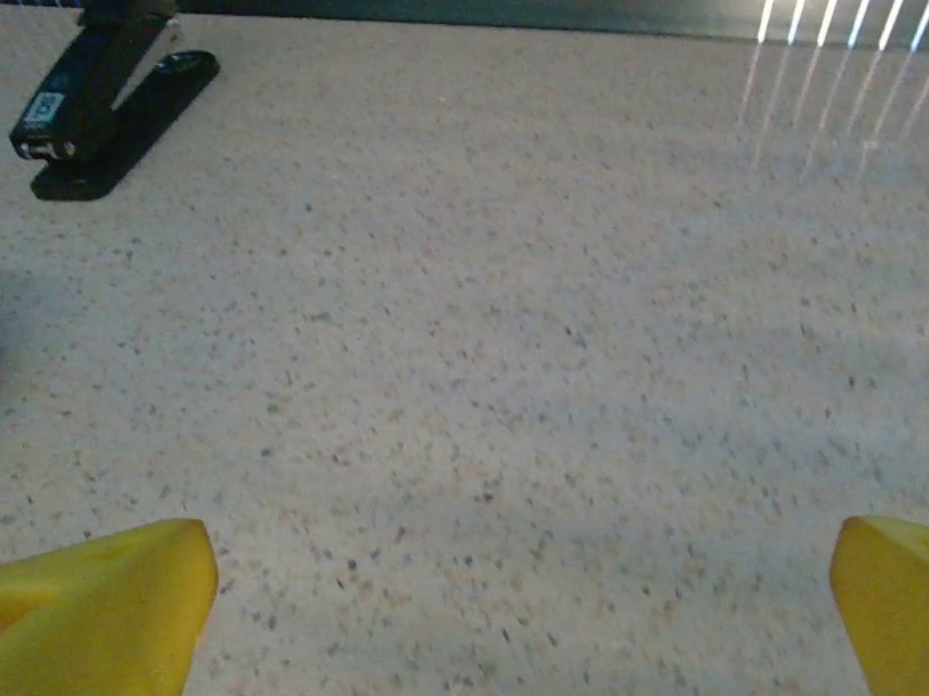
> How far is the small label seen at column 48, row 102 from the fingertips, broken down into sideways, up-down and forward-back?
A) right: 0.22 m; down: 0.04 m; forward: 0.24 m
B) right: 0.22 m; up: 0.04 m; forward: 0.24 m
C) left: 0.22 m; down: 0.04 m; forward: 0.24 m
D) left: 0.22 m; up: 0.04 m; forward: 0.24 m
D)
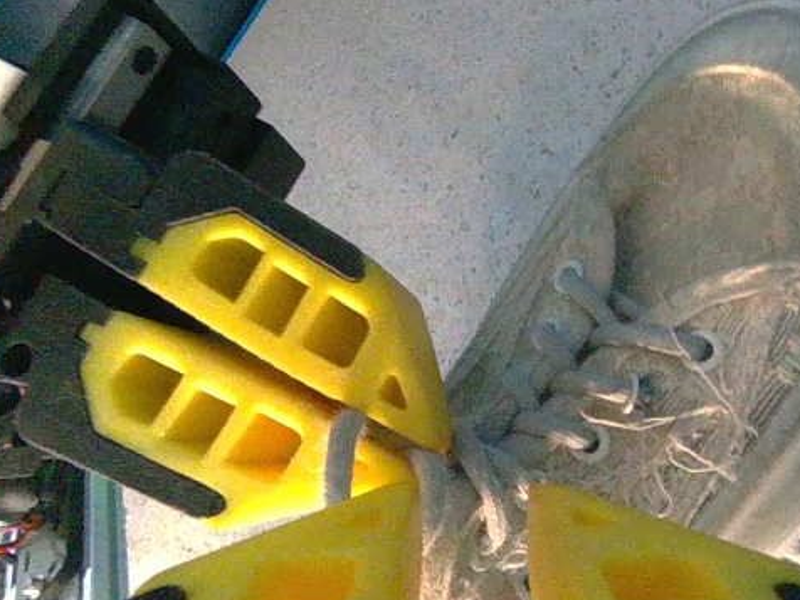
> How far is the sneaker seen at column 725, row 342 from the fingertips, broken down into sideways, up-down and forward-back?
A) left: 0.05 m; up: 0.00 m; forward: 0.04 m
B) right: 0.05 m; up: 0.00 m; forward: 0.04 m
B)
